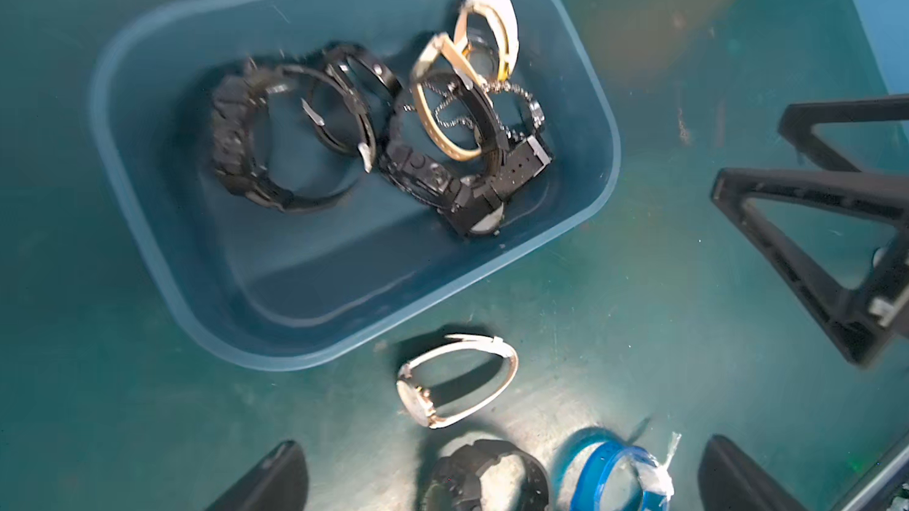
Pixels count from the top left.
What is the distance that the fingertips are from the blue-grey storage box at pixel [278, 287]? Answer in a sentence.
Measured from the fingertips, the blue-grey storage box is 18.4 cm away.
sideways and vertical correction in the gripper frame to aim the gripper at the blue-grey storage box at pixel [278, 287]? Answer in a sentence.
To center the blue-grey storage box at pixel [278, 287] on the tool axis, the gripper moves 12.5 cm left and 5.5 cm down.
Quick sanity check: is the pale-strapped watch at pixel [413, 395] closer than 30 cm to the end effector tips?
Yes.
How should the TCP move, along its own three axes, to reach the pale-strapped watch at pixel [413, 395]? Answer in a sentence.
In the end effector's own frame, reaching the pale-strapped watch at pixel [413, 395] takes a move of 5.0 cm left, 10.7 cm down and 9.9 cm forward.
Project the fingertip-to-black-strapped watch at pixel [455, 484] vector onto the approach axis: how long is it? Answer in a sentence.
To be level with the black-strapped watch at pixel [455, 484], the gripper must still advance 6.5 cm.
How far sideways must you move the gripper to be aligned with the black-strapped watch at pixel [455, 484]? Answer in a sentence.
The lateral shift required before the jaws line up with the black-strapped watch at pixel [455, 484] is 2.5 cm left.
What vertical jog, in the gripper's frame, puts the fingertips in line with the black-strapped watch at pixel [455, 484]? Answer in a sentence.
In the tool frame, the up-or-down offset from the tool line to the black-strapped watch at pixel [455, 484] is 12.9 cm down.
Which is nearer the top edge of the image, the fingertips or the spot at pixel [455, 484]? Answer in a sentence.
The fingertips are nearer the top of the image than the spot at pixel [455, 484].
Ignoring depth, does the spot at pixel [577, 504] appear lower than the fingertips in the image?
Yes.
